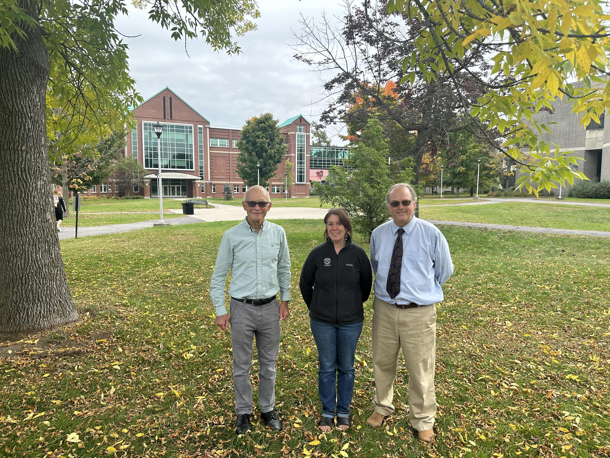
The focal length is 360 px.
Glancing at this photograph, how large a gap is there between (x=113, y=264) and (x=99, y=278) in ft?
4.46

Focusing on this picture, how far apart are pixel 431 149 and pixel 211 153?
5237 cm

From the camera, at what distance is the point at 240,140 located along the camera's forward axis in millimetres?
52031

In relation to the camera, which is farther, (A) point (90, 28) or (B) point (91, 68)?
(B) point (91, 68)

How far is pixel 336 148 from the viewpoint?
72438 mm

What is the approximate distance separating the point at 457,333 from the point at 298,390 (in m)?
2.67

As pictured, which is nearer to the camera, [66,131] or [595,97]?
[595,97]

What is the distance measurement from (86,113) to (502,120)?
711cm

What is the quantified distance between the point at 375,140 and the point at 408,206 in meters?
8.56

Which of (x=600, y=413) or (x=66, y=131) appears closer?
(x=600, y=413)

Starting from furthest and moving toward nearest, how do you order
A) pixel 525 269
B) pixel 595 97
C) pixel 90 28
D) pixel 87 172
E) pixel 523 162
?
pixel 87 172, pixel 525 269, pixel 90 28, pixel 523 162, pixel 595 97

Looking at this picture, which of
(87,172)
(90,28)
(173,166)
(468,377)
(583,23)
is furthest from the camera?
(173,166)

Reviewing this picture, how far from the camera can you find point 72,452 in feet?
8.88

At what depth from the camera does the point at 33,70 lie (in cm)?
445

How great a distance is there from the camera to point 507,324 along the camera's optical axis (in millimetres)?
5453

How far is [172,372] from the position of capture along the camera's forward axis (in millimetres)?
3996

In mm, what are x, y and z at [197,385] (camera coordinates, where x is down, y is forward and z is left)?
(1626, 3750, 1122)

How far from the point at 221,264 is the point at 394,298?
1.44 meters

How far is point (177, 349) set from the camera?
4.53 meters

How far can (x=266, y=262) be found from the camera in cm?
300

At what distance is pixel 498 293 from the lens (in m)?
6.91

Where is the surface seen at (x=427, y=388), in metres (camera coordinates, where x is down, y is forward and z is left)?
(1.28, 2.91, -0.99)

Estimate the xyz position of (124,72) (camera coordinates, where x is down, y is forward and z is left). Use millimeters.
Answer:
(-2787, 6453, 3228)
